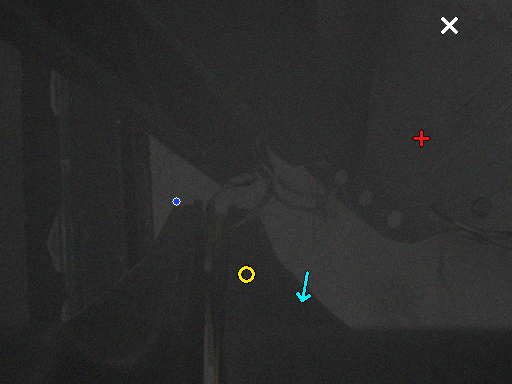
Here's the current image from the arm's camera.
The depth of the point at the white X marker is 151 mm.
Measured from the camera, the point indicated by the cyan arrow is 88 mm away.
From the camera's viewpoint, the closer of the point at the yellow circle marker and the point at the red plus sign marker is the point at the yellow circle marker.
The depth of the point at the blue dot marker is 287 mm.
